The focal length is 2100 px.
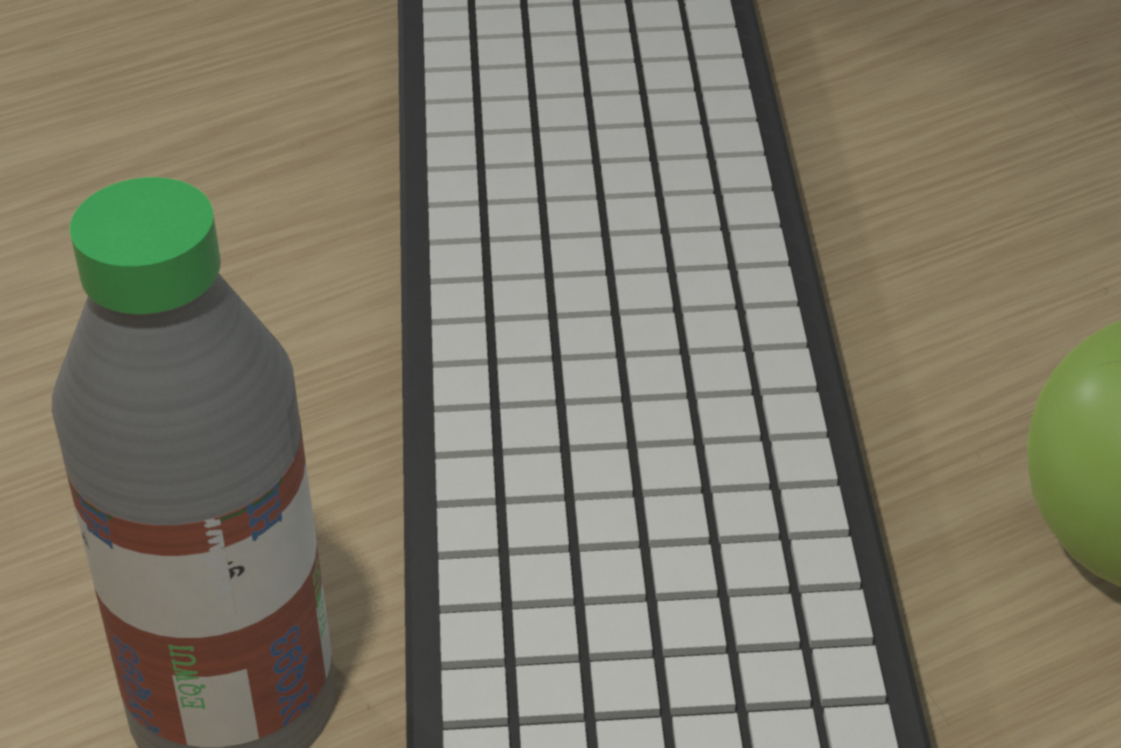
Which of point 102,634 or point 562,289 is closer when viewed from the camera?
point 102,634

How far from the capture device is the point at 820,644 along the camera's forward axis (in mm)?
540

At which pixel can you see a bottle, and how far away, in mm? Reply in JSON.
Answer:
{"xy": [190, 483], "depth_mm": 456}

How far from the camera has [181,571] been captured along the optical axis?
47.5 cm

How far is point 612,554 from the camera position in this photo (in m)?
0.56

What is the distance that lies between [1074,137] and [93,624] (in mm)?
373

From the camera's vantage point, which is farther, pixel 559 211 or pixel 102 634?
pixel 559 211

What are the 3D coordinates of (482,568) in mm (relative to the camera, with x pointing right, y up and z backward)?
(-21, -52, -558)

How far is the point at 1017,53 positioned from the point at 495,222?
0.22 m

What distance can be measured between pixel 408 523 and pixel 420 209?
13.8 cm

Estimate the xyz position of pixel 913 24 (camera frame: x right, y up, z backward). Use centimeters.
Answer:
(13.1, 13.0, -77.7)

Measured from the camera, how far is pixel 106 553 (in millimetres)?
479

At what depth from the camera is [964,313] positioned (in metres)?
0.66

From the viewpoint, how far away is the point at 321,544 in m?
0.59

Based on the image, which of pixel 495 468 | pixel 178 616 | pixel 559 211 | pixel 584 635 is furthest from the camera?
pixel 559 211

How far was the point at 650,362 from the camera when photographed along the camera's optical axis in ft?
2.02

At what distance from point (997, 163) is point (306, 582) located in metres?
0.32

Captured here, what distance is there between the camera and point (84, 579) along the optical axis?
580 millimetres
